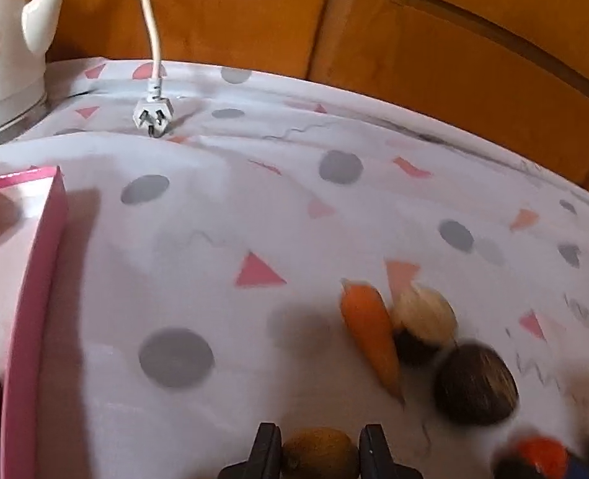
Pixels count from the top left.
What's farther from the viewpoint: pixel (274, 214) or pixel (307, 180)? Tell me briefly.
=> Probably pixel (307, 180).
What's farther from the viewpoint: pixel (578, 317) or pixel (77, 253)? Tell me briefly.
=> Probably pixel (578, 317).
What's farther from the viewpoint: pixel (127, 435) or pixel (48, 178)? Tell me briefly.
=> Probably pixel (48, 178).
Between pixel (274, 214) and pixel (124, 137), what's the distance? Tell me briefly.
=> 119 mm
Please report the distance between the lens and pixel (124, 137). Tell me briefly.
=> It's 237 mm away.
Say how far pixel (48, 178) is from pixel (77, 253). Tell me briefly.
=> 52 mm or so.
